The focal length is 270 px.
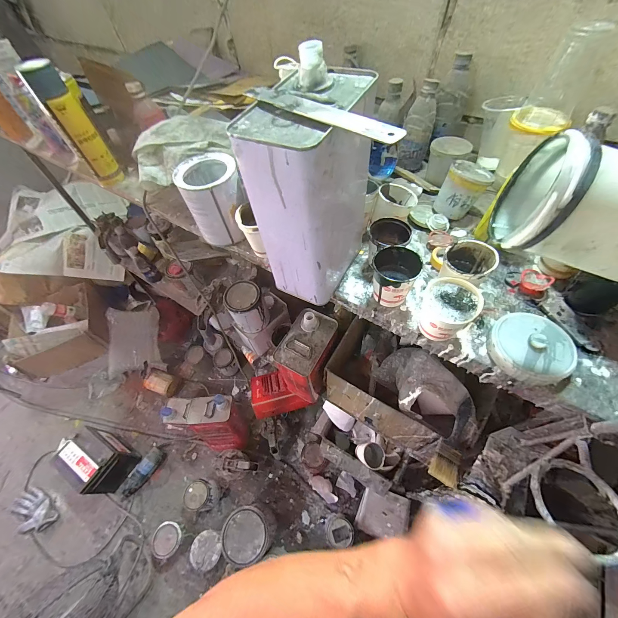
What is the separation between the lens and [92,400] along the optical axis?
1.305 meters

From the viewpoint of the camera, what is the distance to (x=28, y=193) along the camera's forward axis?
4.869ft

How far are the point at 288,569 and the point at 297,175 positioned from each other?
390 millimetres

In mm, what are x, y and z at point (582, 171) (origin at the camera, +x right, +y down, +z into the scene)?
(192, -96, 195)

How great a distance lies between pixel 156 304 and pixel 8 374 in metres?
0.734

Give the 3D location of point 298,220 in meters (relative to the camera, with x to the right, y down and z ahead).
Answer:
(-0.012, -0.102, 0.317)

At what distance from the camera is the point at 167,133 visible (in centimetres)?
52.5

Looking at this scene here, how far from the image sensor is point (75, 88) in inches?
23.08

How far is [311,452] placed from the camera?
1.113 meters

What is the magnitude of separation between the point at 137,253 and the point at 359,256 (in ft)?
2.903

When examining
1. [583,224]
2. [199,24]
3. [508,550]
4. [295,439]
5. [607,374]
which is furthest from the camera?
[295,439]

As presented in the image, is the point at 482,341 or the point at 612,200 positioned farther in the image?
the point at 482,341

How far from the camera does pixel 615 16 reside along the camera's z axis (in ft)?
1.477

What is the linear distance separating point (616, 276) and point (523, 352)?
6.18 inches

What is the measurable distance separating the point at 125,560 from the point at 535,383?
1.450m

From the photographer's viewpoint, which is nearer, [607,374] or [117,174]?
[607,374]

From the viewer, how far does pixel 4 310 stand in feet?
4.029

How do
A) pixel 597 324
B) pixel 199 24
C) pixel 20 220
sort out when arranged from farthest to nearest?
pixel 20 220
pixel 199 24
pixel 597 324

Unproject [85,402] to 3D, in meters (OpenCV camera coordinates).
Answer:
(-1.071, 0.449, 1.299)

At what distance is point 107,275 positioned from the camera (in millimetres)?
1401

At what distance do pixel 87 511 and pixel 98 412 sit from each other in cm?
40.4

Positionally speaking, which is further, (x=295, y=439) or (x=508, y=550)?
(x=295, y=439)

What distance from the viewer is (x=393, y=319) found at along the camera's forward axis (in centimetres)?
44.0
